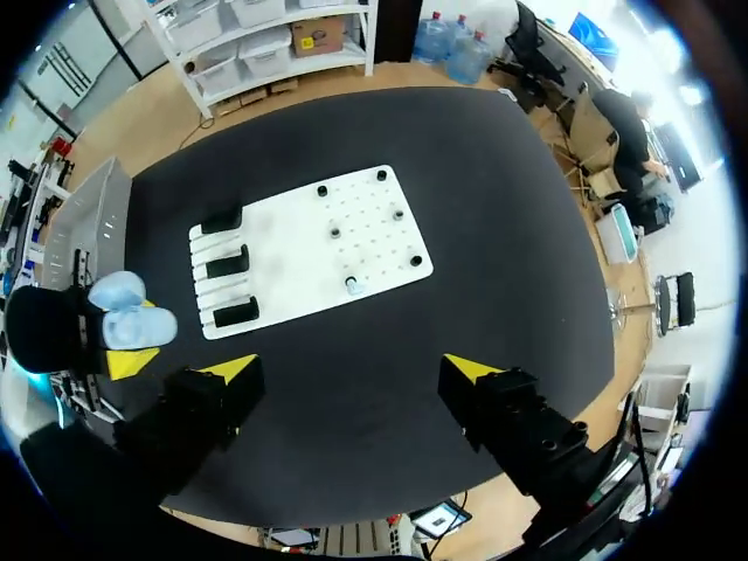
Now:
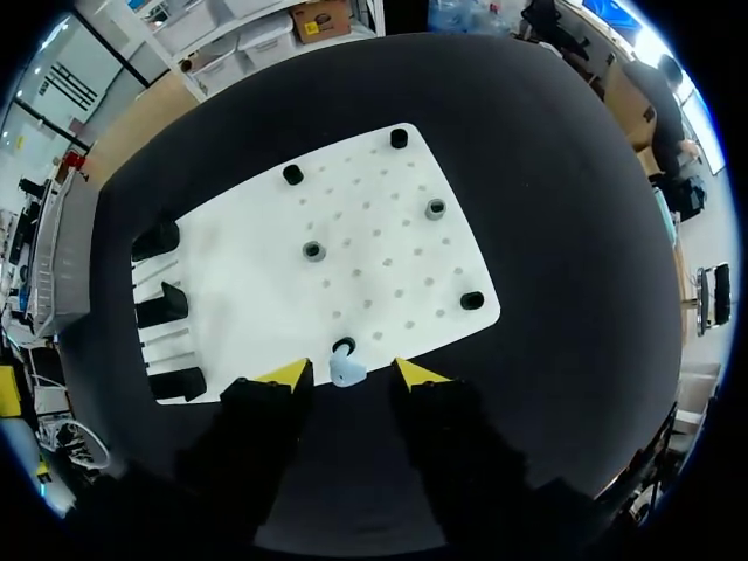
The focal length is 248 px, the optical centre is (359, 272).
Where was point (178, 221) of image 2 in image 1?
[242, 209]
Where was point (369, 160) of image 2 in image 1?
[364, 187]
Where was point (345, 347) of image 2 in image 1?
[352, 280]
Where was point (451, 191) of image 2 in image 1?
[408, 205]
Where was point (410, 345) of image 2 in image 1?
[384, 282]
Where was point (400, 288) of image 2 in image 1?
[379, 254]
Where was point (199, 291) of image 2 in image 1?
[257, 255]
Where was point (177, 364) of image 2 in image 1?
[235, 302]
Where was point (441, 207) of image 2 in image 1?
[401, 214]
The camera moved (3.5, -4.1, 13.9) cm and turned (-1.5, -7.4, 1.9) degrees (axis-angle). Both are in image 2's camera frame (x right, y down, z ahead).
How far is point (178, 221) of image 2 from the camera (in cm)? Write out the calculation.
Same point in image 1: (242, 209)
Lens distortion: too large to triangulate
Estimated depth ≈ 17.4 cm
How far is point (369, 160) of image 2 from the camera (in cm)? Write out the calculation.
Same point in image 1: (364, 187)
Lens distortion: too large to triangulate
Estimated depth ≈ 16.2 cm
